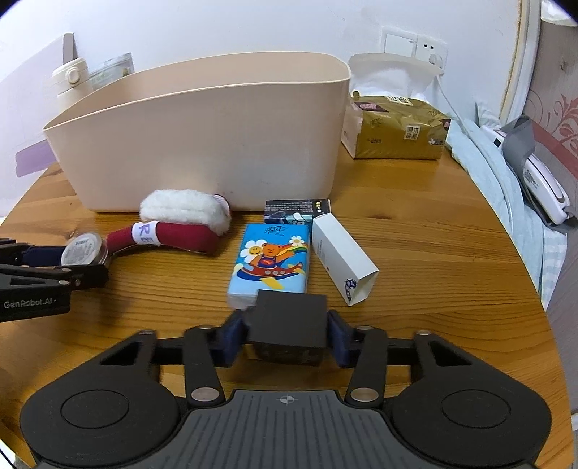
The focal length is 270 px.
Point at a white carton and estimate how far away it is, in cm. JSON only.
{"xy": [343, 260], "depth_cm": 16.3}
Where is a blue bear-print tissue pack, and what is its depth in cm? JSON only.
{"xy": [271, 263], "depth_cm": 17.1}
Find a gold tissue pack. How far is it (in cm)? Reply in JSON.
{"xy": [397, 130], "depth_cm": 26.8}
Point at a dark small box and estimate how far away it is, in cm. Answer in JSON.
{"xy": [297, 207], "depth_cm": 20.5}
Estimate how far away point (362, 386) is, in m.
0.062
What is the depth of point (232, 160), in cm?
18.2
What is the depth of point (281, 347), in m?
0.117
